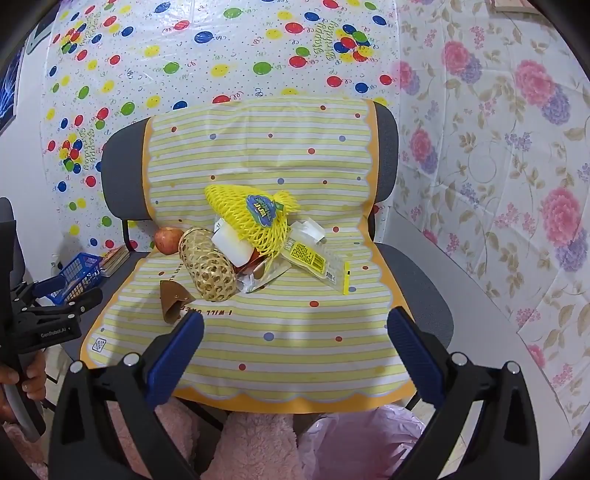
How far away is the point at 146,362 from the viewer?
60mm

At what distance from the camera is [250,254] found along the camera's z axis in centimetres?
36.6

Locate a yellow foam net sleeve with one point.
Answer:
(254,218)

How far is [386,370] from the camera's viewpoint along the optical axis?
0.850 ft

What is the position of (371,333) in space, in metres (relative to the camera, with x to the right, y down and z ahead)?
(0.113, 0.123, 0.303)

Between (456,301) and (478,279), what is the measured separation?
0.097 m

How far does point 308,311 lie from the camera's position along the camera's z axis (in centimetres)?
33.2

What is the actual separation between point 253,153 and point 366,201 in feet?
0.952

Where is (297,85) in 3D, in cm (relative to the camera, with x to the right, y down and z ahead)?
(0.9, -46.1, 52.1)

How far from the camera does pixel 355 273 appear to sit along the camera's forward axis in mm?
408

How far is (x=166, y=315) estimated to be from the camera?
0.284 metres

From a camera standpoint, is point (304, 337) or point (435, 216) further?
point (435, 216)

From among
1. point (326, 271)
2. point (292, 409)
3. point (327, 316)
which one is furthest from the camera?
point (326, 271)

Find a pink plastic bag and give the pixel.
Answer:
(361, 443)

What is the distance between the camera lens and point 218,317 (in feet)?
0.982

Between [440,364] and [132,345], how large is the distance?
34.6 cm

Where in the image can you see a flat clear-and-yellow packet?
(317,264)

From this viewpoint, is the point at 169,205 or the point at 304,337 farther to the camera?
the point at 169,205

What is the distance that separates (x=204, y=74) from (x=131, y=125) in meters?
0.240

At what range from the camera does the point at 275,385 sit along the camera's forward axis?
0.243 m
